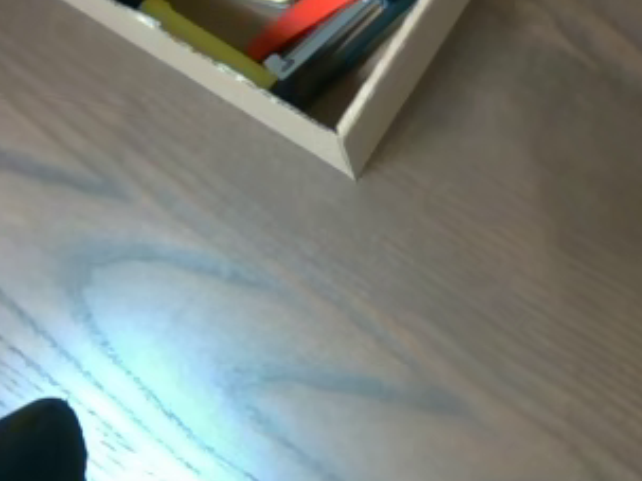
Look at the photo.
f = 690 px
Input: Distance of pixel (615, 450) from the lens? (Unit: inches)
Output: The depth is 12.6 inches.
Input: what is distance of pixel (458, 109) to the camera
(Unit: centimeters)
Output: That's 33.7 centimeters.
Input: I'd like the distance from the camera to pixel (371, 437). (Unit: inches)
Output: 13.0 inches, roughly.
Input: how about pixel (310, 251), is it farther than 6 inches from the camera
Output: yes
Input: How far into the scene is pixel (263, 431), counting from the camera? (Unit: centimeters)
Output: Around 33.7 centimeters.
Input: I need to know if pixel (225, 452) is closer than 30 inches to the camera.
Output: yes
